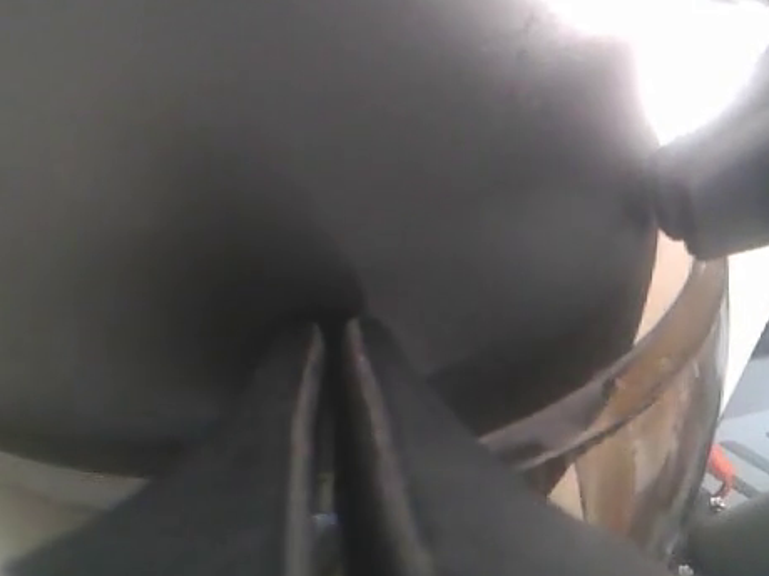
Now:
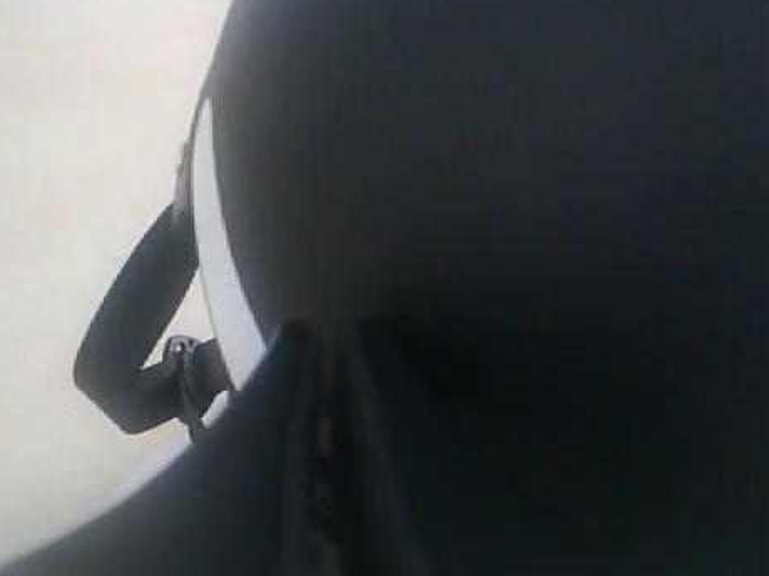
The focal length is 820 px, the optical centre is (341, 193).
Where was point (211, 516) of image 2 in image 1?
on the gripper
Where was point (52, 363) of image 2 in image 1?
out of view
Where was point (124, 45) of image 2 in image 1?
out of view
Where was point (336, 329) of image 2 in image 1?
on the gripper
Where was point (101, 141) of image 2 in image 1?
out of view
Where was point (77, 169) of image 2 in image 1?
out of view
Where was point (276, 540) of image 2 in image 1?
on the gripper
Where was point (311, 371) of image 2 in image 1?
on the gripper
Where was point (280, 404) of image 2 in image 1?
on the gripper
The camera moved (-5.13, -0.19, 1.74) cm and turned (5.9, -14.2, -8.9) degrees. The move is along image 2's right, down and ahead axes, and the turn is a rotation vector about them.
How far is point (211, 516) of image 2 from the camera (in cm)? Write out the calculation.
Match in image 1: it moves with the camera, so can't triangulate
Depth by eye ≈ 6.5 cm
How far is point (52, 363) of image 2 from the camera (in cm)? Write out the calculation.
Match in image 1: out of view, so can't triangulate
Depth by eye ≈ 43.4 cm
